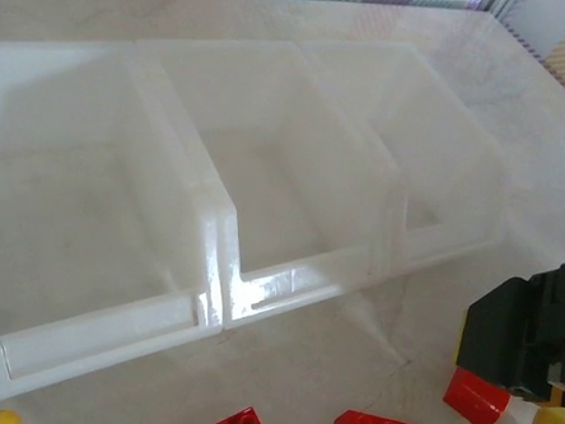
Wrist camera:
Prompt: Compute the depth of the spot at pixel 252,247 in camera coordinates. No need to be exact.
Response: 341 millimeters.

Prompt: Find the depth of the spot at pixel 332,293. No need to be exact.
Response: 304 millimeters.

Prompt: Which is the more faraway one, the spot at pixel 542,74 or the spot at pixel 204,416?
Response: The spot at pixel 542,74.

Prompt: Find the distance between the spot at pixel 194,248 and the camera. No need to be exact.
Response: 255 millimeters.

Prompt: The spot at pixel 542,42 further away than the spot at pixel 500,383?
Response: Yes.

